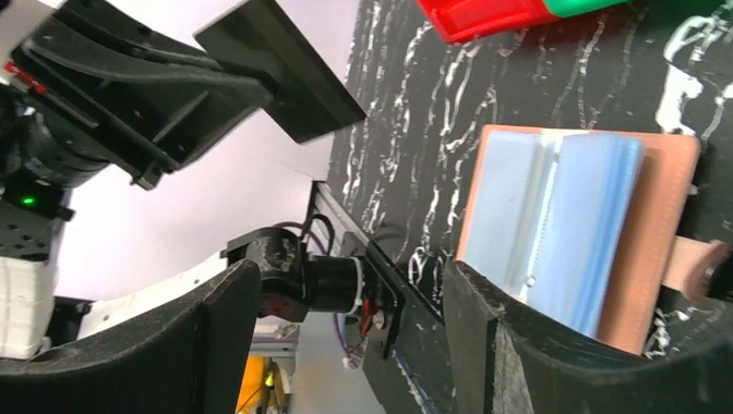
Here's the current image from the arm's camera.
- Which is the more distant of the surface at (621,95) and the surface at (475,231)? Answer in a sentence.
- That would be the surface at (475,231).
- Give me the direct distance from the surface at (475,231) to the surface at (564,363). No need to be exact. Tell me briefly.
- roughly 26 cm
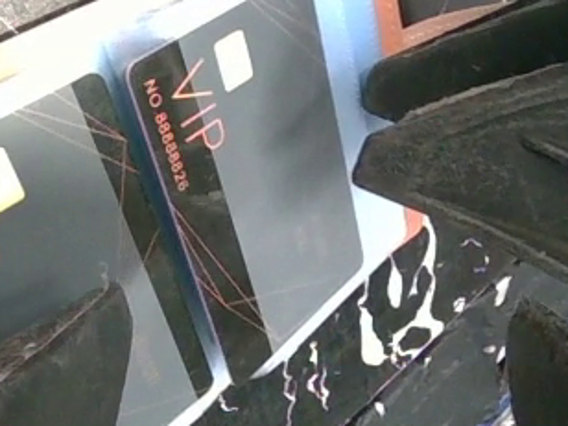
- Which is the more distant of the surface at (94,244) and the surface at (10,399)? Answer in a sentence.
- That would be the surface at (94,244).
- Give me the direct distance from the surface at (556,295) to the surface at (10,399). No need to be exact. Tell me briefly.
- roughly 29 cm
